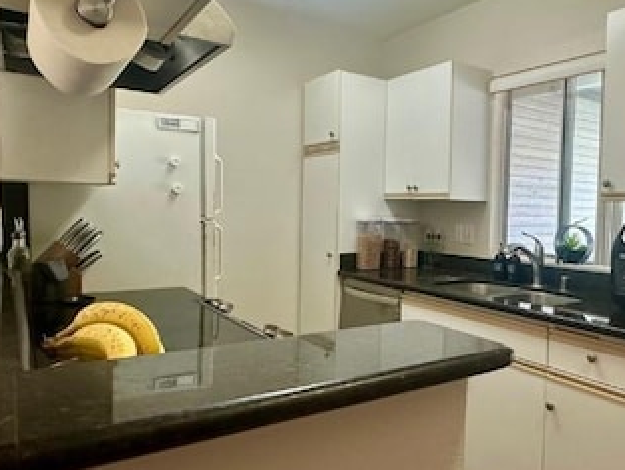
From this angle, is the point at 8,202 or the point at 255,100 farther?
the point at 255,100

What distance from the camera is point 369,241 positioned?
328cm

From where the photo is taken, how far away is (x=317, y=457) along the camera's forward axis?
0.67 m

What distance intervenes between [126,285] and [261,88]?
5.06 ft

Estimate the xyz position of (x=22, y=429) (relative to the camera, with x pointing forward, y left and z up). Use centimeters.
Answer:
(51, 25, -17)

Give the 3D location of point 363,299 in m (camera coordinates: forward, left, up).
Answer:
(2.99, -0.32, -0.38)

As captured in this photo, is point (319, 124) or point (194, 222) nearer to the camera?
point (194, 222)

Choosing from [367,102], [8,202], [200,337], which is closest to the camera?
[200,337]

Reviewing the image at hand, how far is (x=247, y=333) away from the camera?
170 centimetres

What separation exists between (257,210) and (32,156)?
1488 mm

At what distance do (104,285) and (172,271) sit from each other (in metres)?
0.31

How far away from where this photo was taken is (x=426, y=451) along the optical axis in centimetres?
75

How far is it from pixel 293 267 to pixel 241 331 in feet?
6.37

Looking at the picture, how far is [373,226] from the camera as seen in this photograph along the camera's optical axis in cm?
336

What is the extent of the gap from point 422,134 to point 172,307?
1.71 meters

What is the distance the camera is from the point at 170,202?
283 cm

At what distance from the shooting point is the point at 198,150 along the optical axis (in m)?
2.90

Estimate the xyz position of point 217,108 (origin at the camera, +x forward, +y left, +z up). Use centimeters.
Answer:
(341, 56, 80)

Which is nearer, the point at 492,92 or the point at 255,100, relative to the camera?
the point at 492,92

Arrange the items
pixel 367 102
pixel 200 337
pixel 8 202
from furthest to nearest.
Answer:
pixel 367 102 → pixel 8 202 → pixel 200 337

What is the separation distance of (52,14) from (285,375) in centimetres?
70

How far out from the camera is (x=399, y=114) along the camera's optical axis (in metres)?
3.18

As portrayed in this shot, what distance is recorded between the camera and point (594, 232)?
7.87 feet
